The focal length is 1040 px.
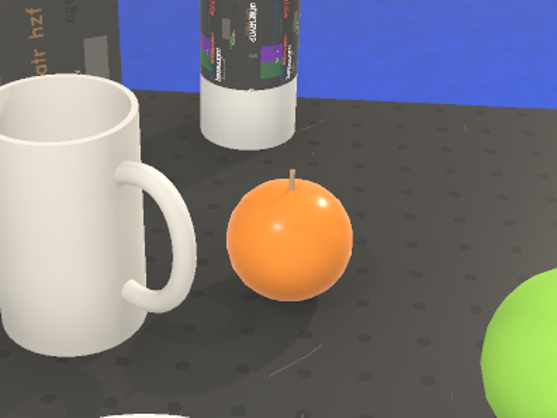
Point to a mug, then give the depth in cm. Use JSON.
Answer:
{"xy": [73, 213], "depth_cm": 42.6}

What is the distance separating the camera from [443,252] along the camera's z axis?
1.794 feet

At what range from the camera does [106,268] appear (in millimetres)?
448

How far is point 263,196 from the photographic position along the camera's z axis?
0.485 m

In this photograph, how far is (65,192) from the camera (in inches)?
16.55

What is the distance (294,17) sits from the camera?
0.608m

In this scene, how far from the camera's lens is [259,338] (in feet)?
1.577

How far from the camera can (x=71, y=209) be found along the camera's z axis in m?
0.425

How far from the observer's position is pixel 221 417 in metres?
0.435
